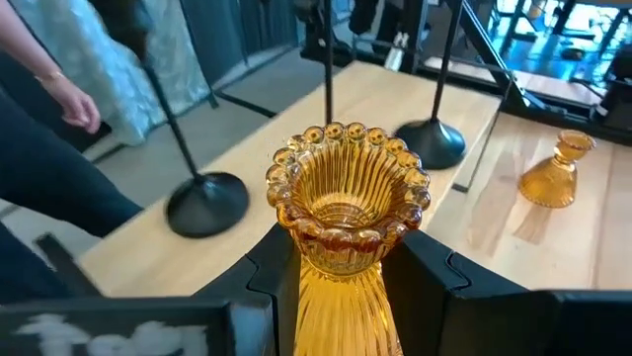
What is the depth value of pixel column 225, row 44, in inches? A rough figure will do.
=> About 95 in from the camera.
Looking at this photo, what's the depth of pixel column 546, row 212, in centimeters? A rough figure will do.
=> Maybe 43 cm.
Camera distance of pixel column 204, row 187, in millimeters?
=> 249 mm, roughly.
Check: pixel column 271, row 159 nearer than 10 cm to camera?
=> No
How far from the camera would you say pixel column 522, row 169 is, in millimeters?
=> Maybe 485 mm.
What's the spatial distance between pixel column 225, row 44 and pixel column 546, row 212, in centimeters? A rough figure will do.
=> approx 244 cm
